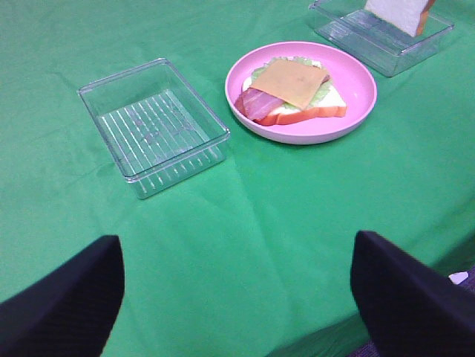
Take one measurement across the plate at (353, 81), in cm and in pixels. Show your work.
Real span: about 20.8 cm
Opposite edges: (225, 92), (376, 92)
Span in pixels = 376 - 225 = 151 px
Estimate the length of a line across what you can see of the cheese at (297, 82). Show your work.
Real span: about 8.3 cm
Opposite edges: (266, 68), (316, 91)
Span in pixels = sqrt((316 - 266)^2 + (91 - 68)^2) = 55 px
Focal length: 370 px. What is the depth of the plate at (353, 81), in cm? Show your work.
Distance = focal length * real span / span in pixels = 370 * 20.8 / 151 = 51.0 cm
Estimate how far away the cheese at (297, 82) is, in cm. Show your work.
Distance = focal length * real span / span in pixels = 370 * 8.3 / 55 = 55.8 cm
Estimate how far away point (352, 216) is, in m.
0.414
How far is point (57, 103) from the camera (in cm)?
55.6
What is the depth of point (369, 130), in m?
0.499
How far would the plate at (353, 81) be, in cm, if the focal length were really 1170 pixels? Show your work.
Distance = focal length * real span / span in pixels = 1170 * 20.8 / 151 = 161.2 cm
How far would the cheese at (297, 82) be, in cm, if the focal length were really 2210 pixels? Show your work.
Distance = focal length * real span / span in pixels = 2210 * 8.3 / 55 = 333.5 cm
